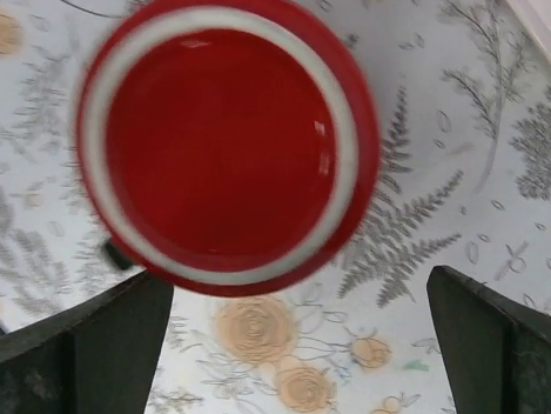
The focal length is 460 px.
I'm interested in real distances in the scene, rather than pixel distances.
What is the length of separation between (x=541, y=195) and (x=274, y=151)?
0.134 metres

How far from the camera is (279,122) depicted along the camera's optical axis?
11.6 cm

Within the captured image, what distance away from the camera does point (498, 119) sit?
18.4cm

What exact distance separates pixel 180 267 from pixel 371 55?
117 millimetres

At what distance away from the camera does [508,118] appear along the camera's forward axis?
0.603 feet

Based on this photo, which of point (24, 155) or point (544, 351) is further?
point (24, 155)

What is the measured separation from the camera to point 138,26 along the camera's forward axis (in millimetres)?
111

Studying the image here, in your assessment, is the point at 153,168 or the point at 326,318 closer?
the point at 153,168

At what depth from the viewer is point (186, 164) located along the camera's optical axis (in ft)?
0.404

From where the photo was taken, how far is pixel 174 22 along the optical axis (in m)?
0.109

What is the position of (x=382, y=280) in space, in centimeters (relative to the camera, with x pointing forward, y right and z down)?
(20.9, 4.9, 3.4)

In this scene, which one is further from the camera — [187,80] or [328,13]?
[328,13]

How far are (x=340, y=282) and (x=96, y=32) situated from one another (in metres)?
0.152

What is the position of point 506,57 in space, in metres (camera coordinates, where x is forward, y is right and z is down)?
(0.178, 0.092, -0.060)

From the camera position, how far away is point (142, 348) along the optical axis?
125 millimetres

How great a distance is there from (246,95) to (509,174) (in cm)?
13.0

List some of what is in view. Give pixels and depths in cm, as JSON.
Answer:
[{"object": "red mug", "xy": [227, 133], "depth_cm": 12.0}]

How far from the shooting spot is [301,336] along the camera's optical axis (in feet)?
0.729
